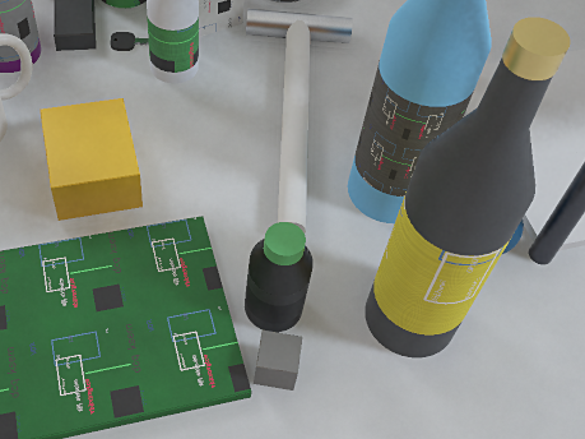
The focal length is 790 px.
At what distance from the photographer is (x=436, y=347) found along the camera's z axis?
25.01 inches

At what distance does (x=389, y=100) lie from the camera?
0.61 meters

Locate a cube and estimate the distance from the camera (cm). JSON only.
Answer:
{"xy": [278, 360], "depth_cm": 59.4}

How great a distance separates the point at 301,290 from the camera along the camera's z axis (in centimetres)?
60.2

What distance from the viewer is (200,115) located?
0.77m

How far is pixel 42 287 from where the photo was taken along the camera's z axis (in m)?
0.63

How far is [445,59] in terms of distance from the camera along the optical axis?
0.57m

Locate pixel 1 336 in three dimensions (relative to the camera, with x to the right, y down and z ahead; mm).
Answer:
(-226, 91, 603)

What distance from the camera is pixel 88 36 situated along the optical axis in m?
0.80

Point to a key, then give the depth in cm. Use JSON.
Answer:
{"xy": [126, 41], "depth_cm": 81.9}

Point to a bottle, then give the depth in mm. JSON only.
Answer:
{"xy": [278, 278], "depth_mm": 584}

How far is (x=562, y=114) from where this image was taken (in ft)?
2.66

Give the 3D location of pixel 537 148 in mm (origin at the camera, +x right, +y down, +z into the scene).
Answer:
(234, -68, 779)
